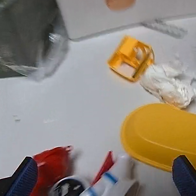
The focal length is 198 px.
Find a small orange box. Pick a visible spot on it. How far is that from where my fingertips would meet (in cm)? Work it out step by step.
Where the fingertips would meet: pixel (105, 159), depth ≈ 13.1 cm
Small orange box: pixel (130, 59), depth ≈ 19.6 cm
Forward = object depth - fingertip depth = 19.6 - 13.1 = 6.5 cm
Right of the fingertips ≈ 2.5 cm
Down from the fingertips ≈ -8.5 cm
Total distance = √(forward² + right² + down²) = √(6.5² + 2.5² + (-8.5)²) = 11.0 cm
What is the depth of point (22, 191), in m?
0.085
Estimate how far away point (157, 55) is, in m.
0.224
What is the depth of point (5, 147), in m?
0.171
